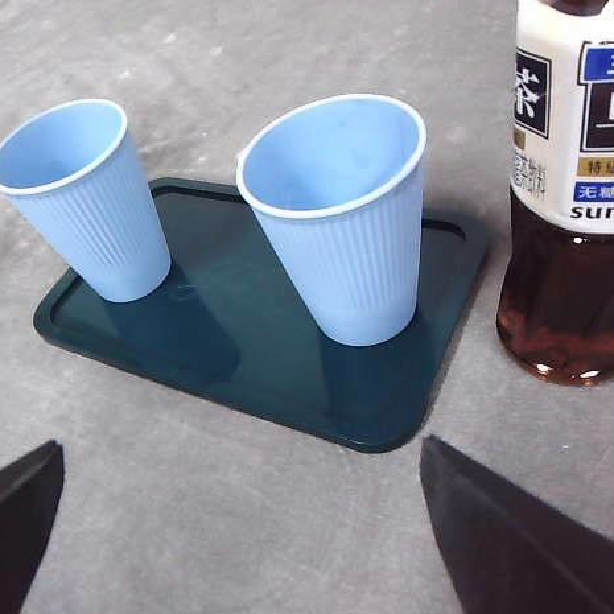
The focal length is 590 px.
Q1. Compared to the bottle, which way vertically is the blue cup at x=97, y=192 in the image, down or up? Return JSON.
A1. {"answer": "up"}

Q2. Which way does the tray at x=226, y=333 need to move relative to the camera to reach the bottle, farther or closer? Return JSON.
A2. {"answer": "closer"}

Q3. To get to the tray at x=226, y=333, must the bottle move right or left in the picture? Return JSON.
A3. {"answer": "left"}

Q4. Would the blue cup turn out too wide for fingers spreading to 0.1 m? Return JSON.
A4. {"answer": false}

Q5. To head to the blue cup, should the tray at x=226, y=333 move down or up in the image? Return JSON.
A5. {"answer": "up"}

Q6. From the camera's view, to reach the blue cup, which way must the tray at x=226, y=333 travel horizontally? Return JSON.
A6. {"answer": "left"}

